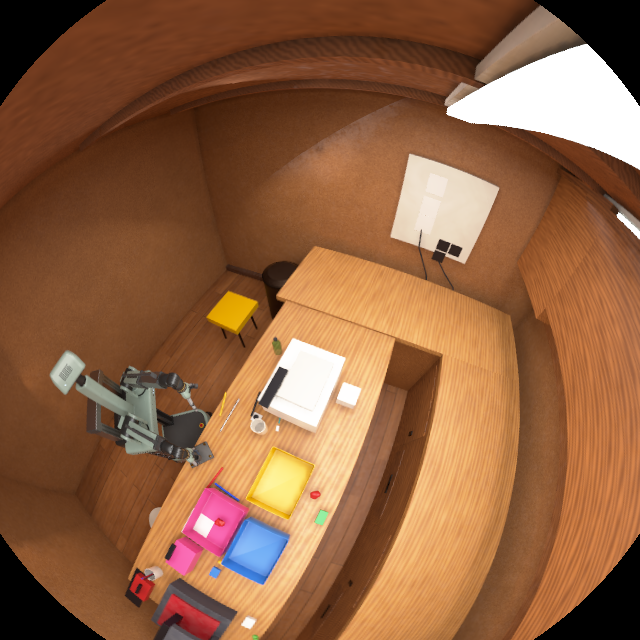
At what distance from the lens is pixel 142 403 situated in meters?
1.199

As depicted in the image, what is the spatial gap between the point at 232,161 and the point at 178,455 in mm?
2787

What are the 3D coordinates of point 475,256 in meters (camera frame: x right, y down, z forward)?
(1.532, -0.626, 1.871)

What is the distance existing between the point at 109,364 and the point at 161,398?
77.2cm

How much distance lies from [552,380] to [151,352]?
14.831 feet

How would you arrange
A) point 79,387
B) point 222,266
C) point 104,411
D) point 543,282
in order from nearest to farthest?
point 79,387
point 543,282
point 104,411
point 222,266

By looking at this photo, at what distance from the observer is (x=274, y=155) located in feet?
6.251

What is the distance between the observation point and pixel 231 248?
323.7 cm

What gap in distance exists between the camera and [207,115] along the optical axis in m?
1.653

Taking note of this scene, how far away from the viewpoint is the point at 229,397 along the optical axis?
4.685ft

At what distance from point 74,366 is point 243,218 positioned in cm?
257.0

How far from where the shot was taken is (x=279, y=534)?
844mm

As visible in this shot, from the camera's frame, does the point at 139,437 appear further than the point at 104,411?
No

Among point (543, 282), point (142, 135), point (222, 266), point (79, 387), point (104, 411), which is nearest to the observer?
point (79, 387)

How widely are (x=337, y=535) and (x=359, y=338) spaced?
1890 mm

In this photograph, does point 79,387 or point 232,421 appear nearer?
point 79,387

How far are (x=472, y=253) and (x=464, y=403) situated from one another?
1.414 meters

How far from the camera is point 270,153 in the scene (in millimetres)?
1898

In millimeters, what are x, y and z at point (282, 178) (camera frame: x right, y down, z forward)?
(-392, -1479, 2093)

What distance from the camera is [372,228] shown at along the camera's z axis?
7.133 feet

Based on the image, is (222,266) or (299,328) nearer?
(299,328)

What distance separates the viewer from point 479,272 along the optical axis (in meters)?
1.966

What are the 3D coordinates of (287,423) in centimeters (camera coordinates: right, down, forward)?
(-20.4, 65.0, 134.9)
